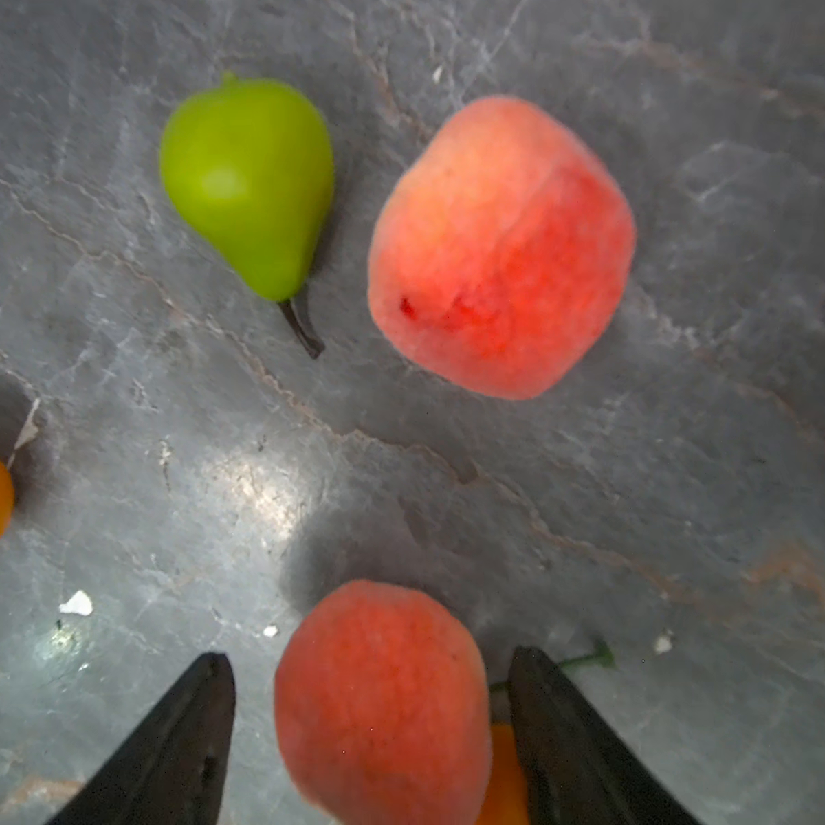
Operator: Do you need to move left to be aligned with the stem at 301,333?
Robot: yep
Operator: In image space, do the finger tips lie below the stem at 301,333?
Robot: yep
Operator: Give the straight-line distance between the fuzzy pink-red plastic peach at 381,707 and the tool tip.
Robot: 19 mm
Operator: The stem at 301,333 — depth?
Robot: 103 mm
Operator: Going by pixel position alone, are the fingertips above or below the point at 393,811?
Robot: above
